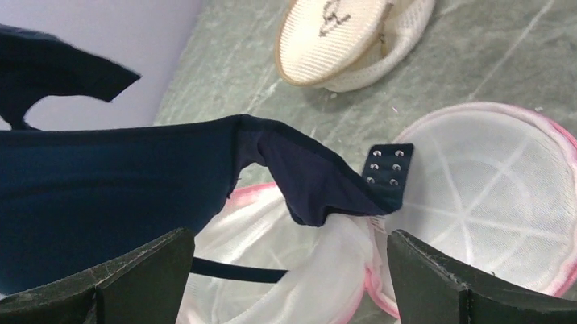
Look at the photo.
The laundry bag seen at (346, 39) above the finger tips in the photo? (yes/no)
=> Yes.
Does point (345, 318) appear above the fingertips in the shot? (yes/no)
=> No.
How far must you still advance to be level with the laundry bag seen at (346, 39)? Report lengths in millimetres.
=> Estimated 253 millimetres.
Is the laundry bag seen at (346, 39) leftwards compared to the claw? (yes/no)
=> No
